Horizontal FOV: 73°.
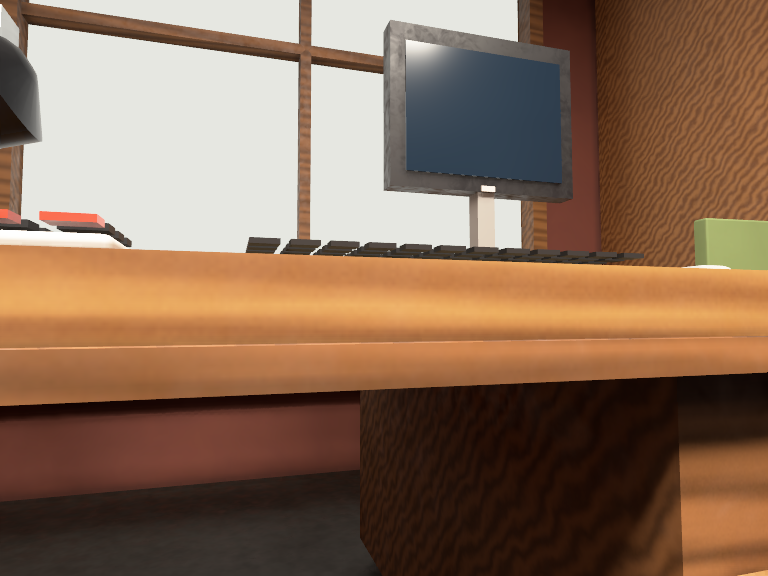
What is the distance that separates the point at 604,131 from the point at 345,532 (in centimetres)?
244.6

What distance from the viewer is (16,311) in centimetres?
30.0

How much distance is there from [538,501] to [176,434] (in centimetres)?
192.2

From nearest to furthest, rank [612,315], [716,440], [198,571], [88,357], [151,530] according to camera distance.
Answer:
[88,357] → [612,315] → [716,440] → [198,571] → [151,530]

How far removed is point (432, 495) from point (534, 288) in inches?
28.51

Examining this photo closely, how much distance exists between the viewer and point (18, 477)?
2031mm

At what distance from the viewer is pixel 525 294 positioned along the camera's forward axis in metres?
0.398

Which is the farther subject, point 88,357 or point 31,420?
point 31,420

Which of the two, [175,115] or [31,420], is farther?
[175,115]

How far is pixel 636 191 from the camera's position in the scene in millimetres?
2627

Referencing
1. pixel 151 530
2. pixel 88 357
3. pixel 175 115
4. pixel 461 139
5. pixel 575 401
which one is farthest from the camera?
pixel 175 115

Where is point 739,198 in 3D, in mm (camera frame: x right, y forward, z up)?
(1448, 2095, 365)

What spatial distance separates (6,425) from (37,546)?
636 mm

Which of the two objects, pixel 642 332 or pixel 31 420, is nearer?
pixel 642 332

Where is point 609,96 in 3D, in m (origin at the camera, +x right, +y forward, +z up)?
(1.239, 2.825, 1.052)

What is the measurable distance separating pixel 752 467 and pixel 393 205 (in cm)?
220.9

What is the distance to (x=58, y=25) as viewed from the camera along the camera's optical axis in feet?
7.127

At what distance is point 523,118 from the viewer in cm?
141.0

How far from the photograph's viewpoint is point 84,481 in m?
2.096

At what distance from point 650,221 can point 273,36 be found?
2042mm

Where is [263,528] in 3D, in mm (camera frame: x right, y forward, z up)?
(-410, 1751, -819)

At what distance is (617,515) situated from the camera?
52.8 cm

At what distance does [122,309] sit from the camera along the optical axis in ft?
1.037
